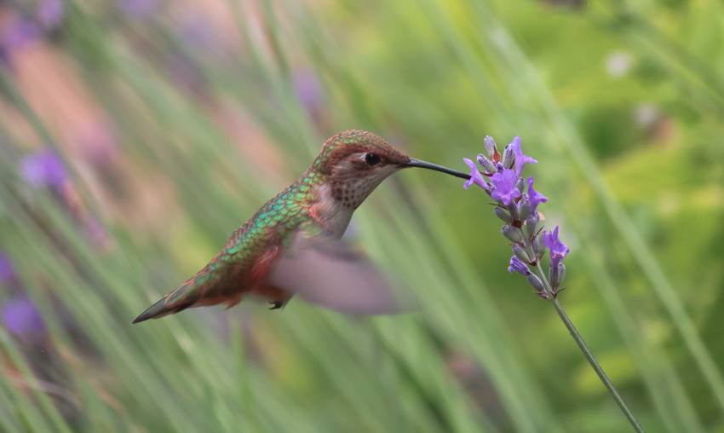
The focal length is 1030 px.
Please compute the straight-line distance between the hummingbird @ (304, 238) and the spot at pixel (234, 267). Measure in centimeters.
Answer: 2.8 cm
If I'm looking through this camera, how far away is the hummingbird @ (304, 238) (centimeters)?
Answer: 22.6 cm
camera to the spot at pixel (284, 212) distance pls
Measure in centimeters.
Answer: 24.4 cm
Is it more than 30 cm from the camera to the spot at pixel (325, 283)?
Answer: No
